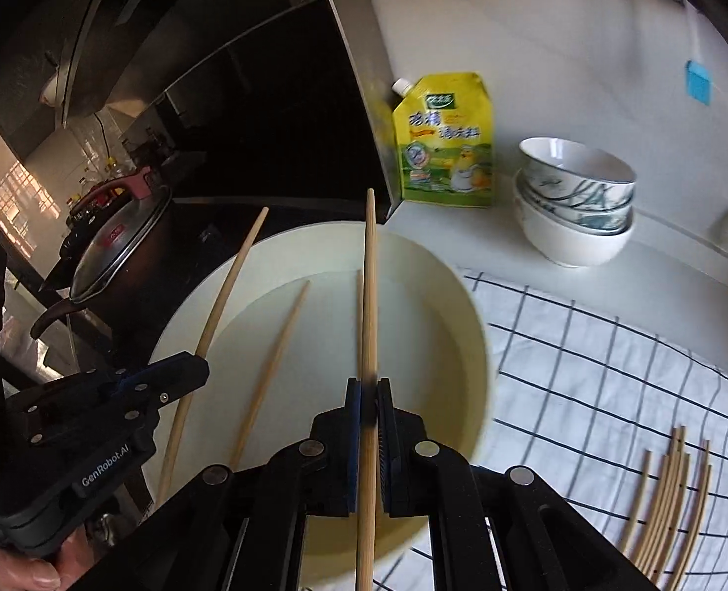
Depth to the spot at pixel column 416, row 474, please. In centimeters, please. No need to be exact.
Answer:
Roughly 7 cm
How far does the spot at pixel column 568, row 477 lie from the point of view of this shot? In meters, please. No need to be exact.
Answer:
Roughly 0.16 m
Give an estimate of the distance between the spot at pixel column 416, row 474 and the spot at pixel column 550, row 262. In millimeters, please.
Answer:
Roughly 303 mm
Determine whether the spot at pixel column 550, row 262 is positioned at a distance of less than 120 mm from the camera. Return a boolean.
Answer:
False
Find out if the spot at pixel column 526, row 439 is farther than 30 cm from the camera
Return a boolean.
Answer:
False
